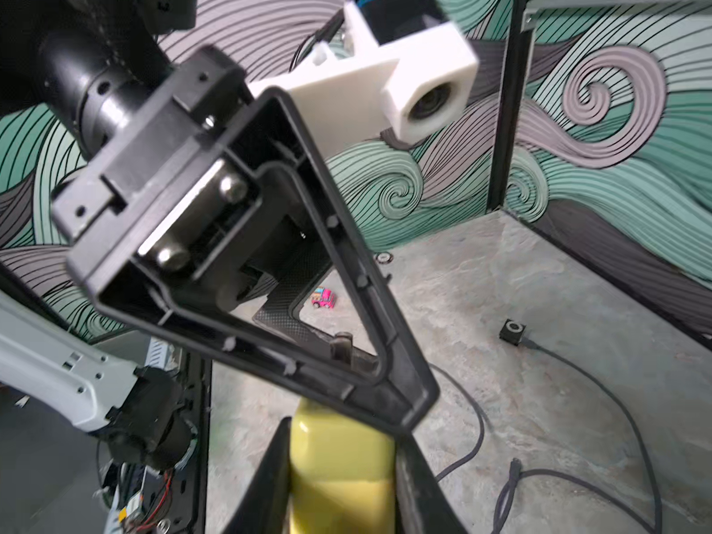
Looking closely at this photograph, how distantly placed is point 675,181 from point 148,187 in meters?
0.638

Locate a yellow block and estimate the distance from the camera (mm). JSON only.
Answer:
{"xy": [341, 467], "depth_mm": 74}

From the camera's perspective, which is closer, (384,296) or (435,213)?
(384,296)

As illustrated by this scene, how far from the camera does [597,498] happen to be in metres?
0.353

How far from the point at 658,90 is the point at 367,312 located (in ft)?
1.967

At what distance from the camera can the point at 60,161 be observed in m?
0.440

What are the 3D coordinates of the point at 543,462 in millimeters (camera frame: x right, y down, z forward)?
(226, 221, 381)

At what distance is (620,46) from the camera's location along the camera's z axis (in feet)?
1.515

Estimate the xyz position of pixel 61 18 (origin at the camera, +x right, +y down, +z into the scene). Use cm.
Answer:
(-11.9, -9.3, 11.2)

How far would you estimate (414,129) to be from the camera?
0.452 feet

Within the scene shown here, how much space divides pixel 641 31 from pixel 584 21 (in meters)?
0.087

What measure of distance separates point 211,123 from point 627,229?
0.663 m

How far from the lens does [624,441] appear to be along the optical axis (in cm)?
39.0

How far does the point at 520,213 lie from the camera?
717 mm

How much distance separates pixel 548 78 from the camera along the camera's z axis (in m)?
0.568

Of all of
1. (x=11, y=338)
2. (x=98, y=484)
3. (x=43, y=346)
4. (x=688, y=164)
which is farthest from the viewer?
(x=688, y=164)

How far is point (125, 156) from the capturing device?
73 millimetres
